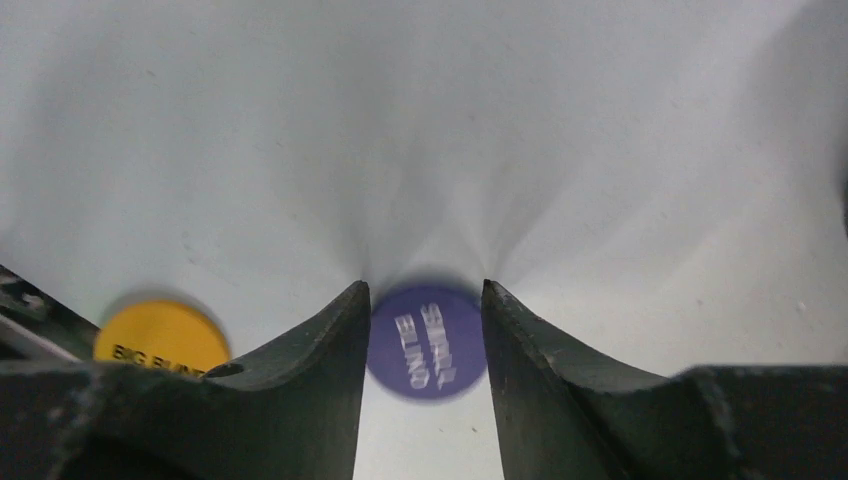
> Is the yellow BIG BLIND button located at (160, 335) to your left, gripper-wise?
yep
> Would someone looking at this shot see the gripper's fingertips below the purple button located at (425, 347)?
nope
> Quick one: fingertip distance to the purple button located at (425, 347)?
around 20 mm
